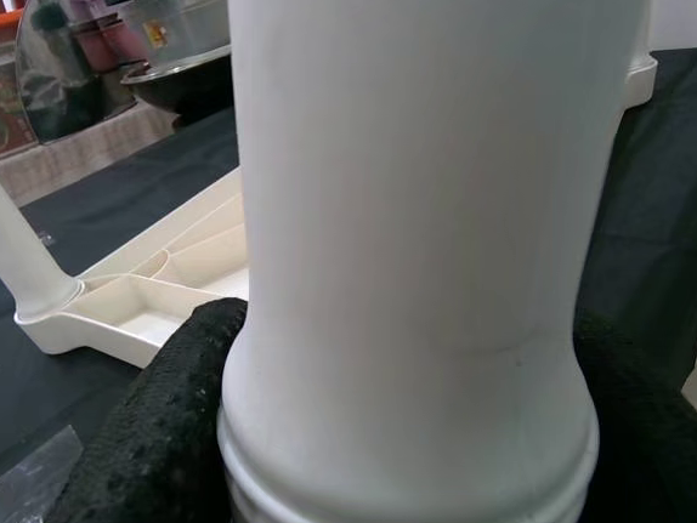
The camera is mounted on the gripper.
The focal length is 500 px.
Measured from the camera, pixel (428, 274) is two inches away.
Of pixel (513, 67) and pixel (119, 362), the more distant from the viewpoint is pixel (119, 362).
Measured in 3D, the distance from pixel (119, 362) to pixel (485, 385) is fourteen inches.
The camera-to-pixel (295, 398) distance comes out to two inches.
